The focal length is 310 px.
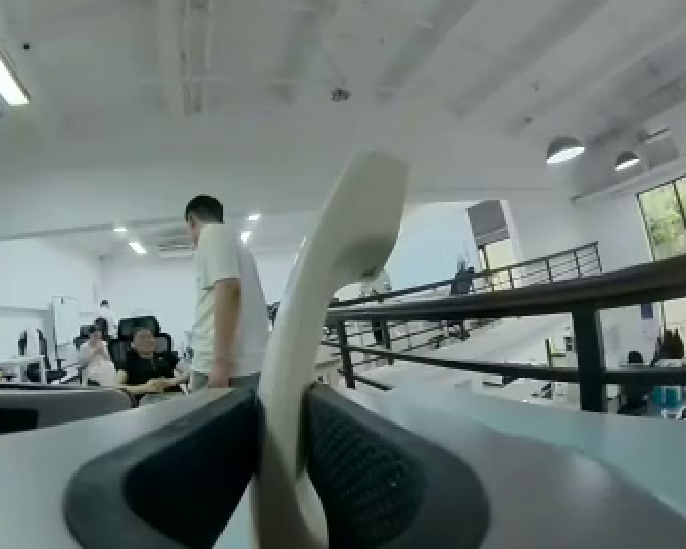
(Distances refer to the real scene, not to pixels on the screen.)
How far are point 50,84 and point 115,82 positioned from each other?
26.86 inches

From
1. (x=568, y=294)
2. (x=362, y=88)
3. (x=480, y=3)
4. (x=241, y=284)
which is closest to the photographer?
(x=568, y=294)

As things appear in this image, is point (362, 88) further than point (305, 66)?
Yes

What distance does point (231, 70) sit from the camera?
8.738 feet

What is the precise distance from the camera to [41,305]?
12.298 feet

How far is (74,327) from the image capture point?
4429mm

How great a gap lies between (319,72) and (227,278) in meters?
3.054

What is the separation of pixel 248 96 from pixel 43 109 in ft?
7.686

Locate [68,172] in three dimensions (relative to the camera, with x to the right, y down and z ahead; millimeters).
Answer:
(-3002, -1070, 2461)

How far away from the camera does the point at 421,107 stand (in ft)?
13.573

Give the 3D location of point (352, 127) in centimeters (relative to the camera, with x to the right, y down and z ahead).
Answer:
(16.1, -191.5, 378.1)

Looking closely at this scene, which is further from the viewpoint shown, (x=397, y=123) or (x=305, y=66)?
(x=397, y=123)

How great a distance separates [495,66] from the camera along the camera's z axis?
3.415 meters

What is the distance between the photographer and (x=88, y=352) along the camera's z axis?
3100mm

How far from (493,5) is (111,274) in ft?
22.848

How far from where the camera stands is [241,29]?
2.205 metres

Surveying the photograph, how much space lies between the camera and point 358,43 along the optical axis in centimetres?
277.3

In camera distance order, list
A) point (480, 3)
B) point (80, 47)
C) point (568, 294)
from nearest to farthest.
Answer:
1. point (568, 294)
2. point (80, 47)
3. point (480, 3)

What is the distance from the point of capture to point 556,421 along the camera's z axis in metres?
0.596

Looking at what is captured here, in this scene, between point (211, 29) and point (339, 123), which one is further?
point (339, 123)

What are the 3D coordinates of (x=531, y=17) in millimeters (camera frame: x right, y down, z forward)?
(2254, -2749, 2563)

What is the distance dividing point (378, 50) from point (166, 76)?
2.299 m

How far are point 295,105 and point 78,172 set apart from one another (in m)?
2.739
